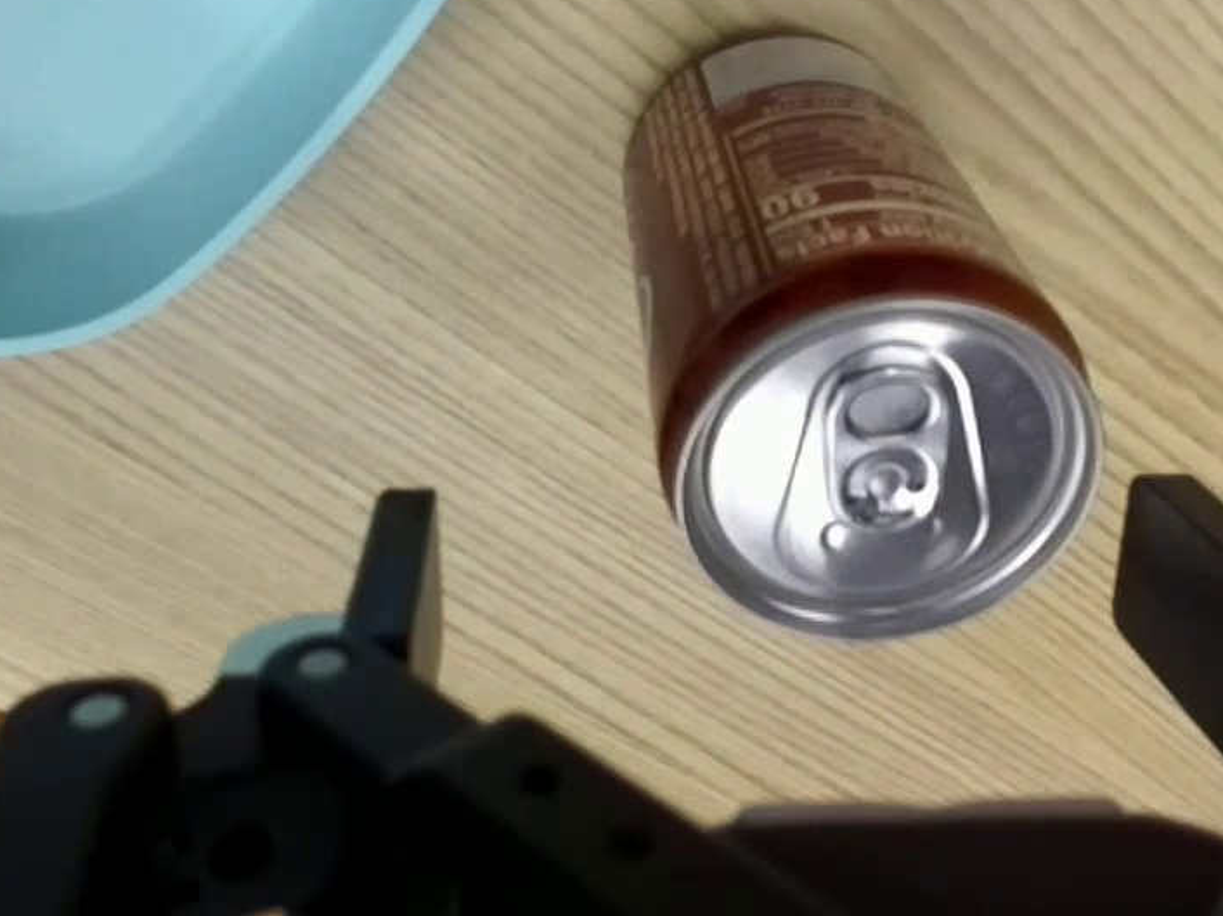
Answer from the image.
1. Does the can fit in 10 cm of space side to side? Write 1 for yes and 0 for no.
1
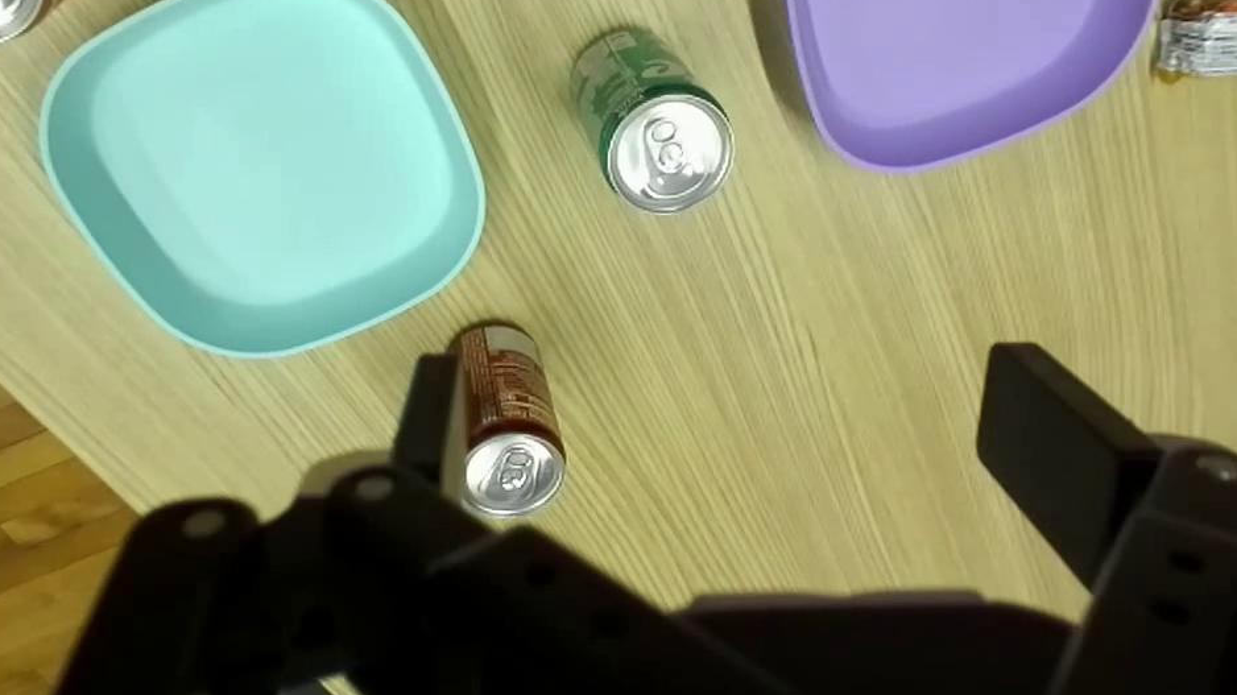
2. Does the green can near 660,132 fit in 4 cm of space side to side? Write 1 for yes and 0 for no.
0
